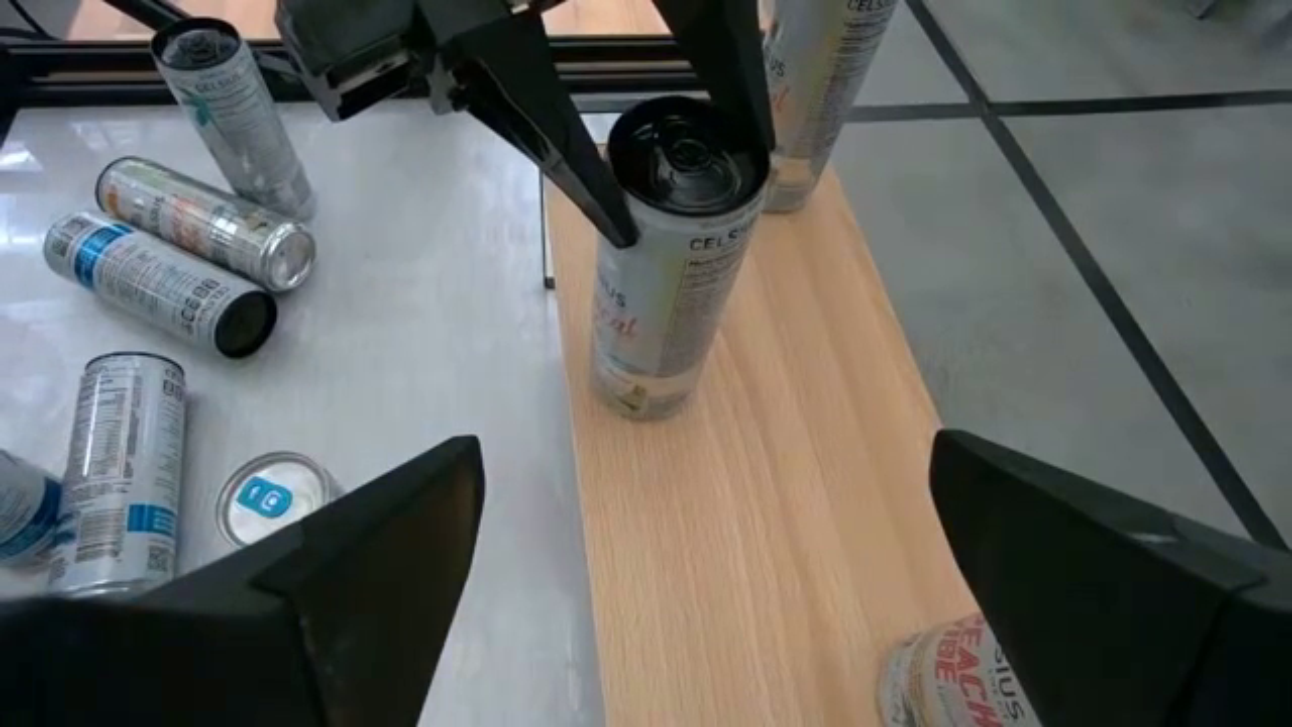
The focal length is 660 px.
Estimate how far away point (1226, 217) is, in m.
1.885
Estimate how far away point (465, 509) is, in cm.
9.7
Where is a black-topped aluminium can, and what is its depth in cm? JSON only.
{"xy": [689, 158], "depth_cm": 21.7}
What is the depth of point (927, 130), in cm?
196.5
